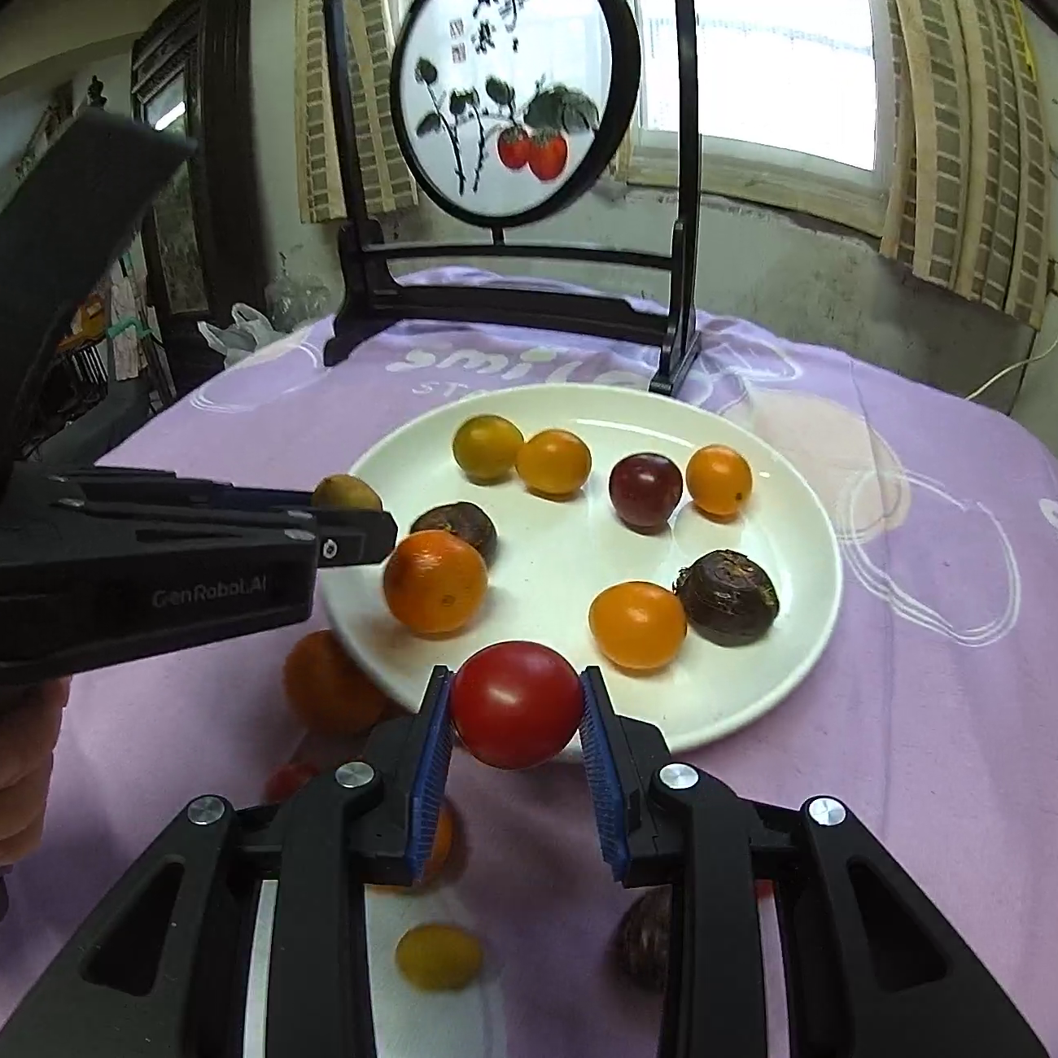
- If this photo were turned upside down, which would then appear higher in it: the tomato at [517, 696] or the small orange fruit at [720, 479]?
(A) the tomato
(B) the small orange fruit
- (A) the tomato
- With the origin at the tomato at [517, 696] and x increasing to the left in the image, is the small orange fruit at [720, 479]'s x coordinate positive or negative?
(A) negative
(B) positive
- (A) negative
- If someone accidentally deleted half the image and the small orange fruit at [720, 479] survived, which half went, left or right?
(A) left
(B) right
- (A) left
